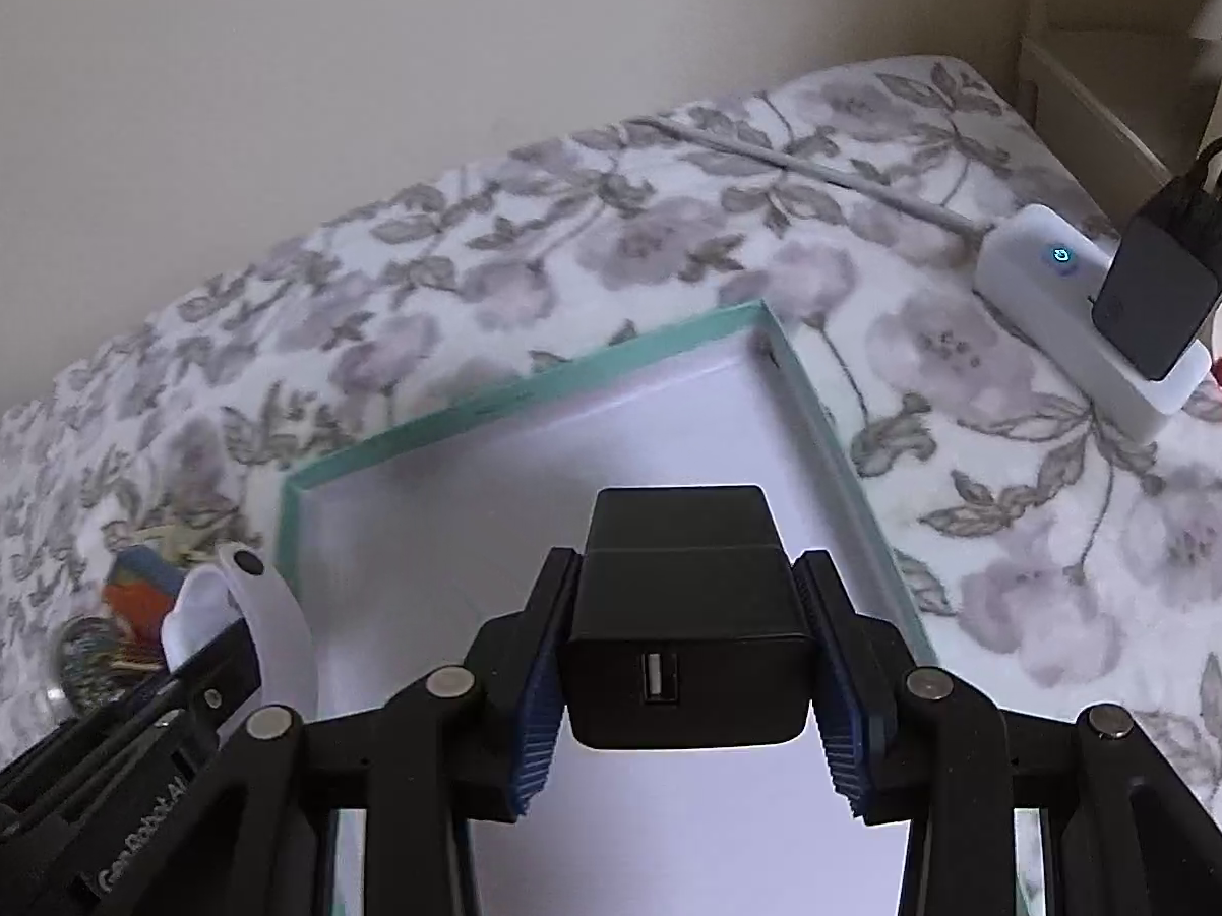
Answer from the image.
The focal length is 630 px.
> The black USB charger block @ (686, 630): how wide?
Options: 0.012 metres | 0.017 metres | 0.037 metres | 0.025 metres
0.037 metres
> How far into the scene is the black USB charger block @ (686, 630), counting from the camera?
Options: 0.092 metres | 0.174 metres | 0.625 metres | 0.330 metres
0.092 metres
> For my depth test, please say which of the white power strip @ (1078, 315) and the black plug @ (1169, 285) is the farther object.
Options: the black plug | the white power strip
the white power strip
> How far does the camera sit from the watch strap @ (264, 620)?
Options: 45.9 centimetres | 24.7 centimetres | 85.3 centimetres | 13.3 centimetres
13.3 centimetres
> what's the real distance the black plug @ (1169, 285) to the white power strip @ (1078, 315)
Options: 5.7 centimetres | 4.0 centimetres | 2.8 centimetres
5.7 centimetres
